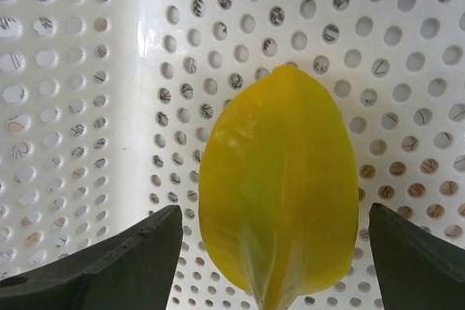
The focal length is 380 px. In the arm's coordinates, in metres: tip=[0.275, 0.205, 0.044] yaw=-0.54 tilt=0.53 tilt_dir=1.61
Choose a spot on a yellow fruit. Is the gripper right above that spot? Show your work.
Yellow fruit: at (279, 206)
Going straight down, the gripper lands at: (275, 213)
Offset right in the image: about 0.010 m
Offset up in the image: about 0.021 m
Image right, in the arm's axes = (cos(yaw), sin(yaw)) = (cos(-0.54), sin(-0.54)) = (0.858, -0.514)
Image up, in the arm's axes = (-sin(yaw), cos(yaw)) = (0.514, 0.858)
Move = offset right * image right + offset up * image up = 0.010 * (0.858, -0.514) + 0.021 * (0.514, 0.858) = (0.019, 0.013) m
Goal = tip + move = (0.275, 0.205) + (0.019, 0.013) = (0.294, 0.218) m
Length of the move = sqrt(0.019^2 + 0.013^2) = 0.023 m
Lined up (within 0.02 m)? 0.023 >= 0.02, so no
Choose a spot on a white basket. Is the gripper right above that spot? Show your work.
White basket: at (118, 38)
Going straight down, the gripper lands at: (275, 213)
Offset right in the image: about -0.075 m
Offset up in the image: about 0.062 m
Image right, in the arm's axes = (cos(yaw), sin(yaw)) = (cos(-0.54), sin(-0.54)) = (0.858, -0.514)
Image up, in the arm's axes = (-sin(yaw), cos(yaw)) = (0.514, 0.858)
Move = offset right * image right + offset up * image up = -0.075 * (0.858, -0.514) + 0.062 * (0.514, 0.858) = (-0.032, 0.092) m
Goal = tip + move = (0.275, 0.205) + (-0.032, 0.092) = (0.243, 0.297) m
Length of the move = sqrt((-0.032)^2 + 0.092^2) = 0.097 m
Lined up (within 0.02 m)? 0.097 >= 0.02, so no
